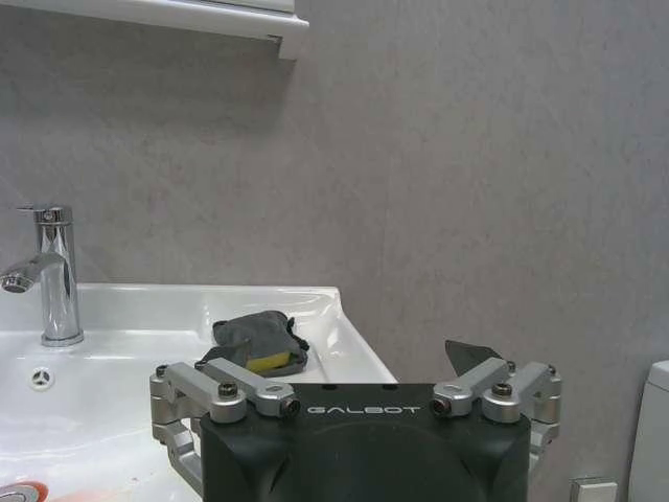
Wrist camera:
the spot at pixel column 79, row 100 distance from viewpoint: 58.5 cm
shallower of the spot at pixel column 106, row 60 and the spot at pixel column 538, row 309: The spot at pixel column 106, row 60
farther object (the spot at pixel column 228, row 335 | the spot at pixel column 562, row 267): The spot at pixel column 562, row 267
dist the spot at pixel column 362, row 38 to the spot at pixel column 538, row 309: 59.3 cm
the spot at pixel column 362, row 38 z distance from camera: 65.0 cm
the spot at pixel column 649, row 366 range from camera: 86.5 cm
